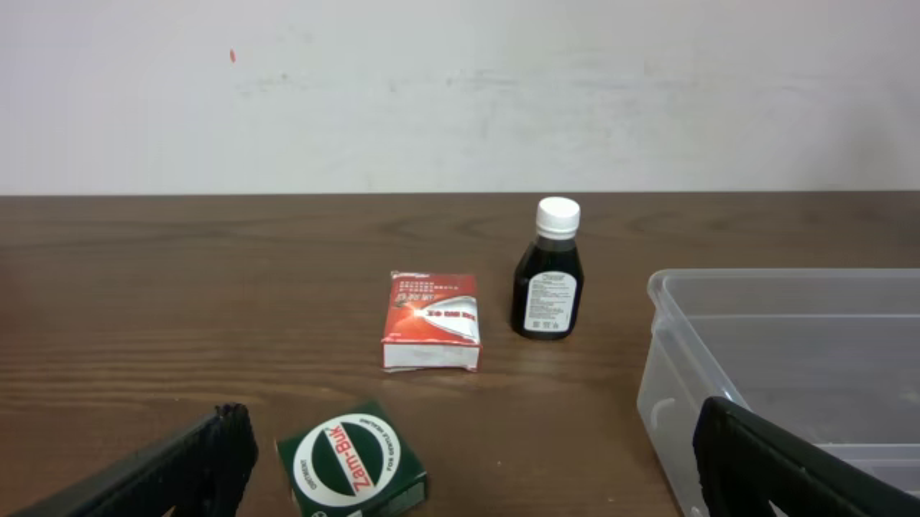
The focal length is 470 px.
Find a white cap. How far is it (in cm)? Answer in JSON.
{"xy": [557, 210], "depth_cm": 32.6}
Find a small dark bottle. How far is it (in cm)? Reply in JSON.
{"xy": [548, 273], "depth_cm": 34.1}
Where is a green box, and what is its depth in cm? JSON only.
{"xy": [352, 466], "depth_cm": 24.2}
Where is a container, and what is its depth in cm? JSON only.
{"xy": [787, 339], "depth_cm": 29.6}
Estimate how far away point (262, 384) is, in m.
0.32
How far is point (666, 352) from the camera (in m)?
0.25
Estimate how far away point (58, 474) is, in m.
0.26
